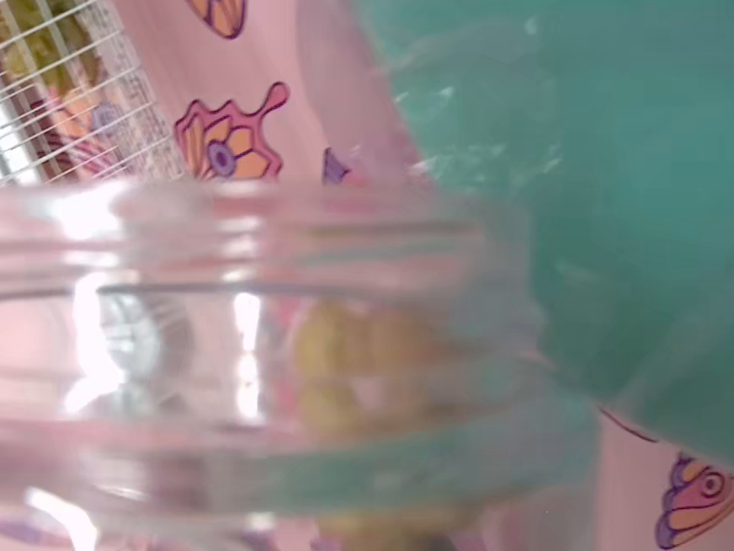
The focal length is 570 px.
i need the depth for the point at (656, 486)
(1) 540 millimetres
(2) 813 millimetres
(1) 540 millimetres

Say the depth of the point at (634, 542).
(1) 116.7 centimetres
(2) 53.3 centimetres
(2) 53.3 centimetres

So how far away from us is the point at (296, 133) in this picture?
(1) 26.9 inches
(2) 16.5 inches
(2) 16.5 inches

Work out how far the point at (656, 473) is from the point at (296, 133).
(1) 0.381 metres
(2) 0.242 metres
(1) 0.381 metres

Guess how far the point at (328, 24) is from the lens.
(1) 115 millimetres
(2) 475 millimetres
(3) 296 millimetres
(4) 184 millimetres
(4) 184 millimetres

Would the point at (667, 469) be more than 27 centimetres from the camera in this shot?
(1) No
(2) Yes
(2) Yes

